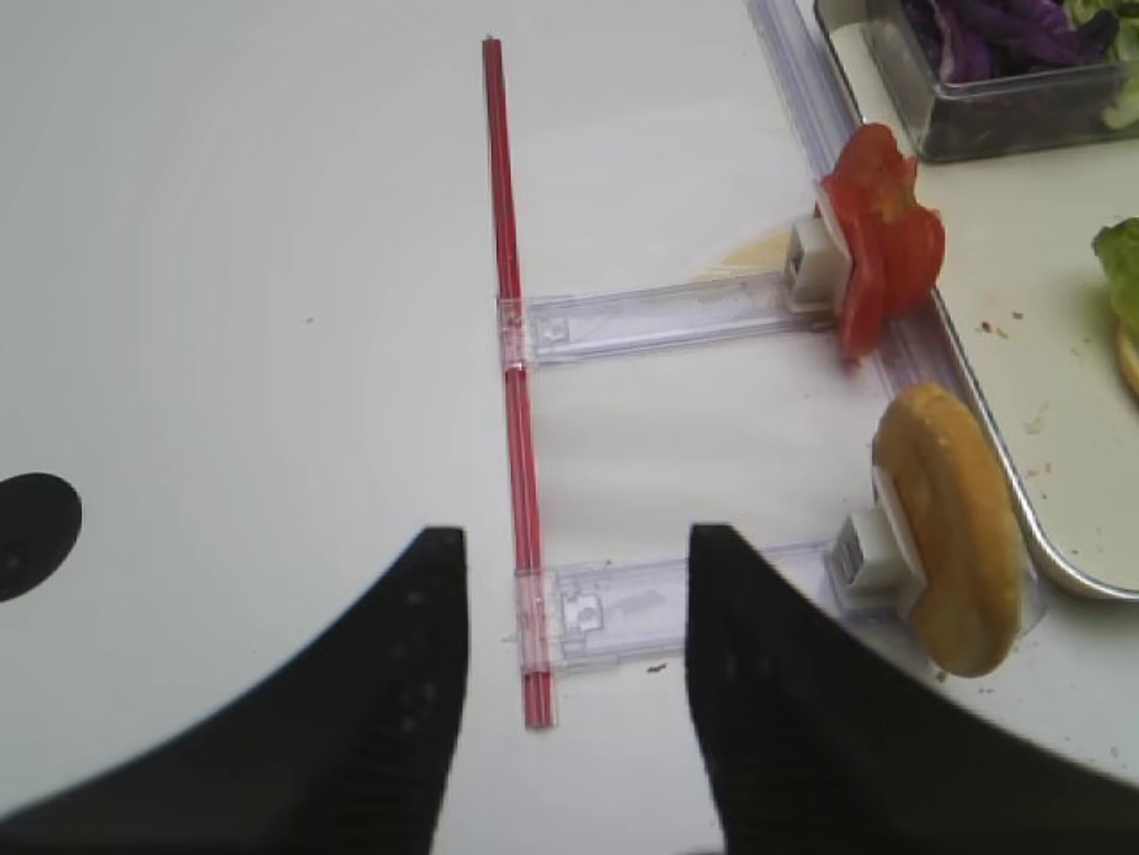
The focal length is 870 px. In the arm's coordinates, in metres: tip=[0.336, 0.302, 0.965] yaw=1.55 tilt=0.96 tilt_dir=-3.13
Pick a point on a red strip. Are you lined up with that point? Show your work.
Red strip: pixel (524, 481)
Going straight down, the gripper lands at: (605, 813)
Gap right in the image ~ -0.030 m
Gap up in the image ~ 0.125 m
Image right, in the arm's axes = (cos(yaw), sin(yaw)) = (cos(1.55), sin(1.55)) = (0.021, 1.000)
Image up, in the arm's axes = (-sin(yaw), cos(yaw)) = (-1.000, 0.021)
Move = gap right * image right + gap up * image up = -0.030 * (0.021, 1.000) + 0.125 * (-1.000, 0.021) = (-0.126, -0.027) m
Target = tip + move = (0.336, 0.302) + (-0.126, -0.027) = (0.210, 0.275) m
Length of the move = sqrt((-0.126)**2 + (-0.027)**2) = 0.129 m
Lined up (within 0.02 m)? 0.129 >= 0.02, so no
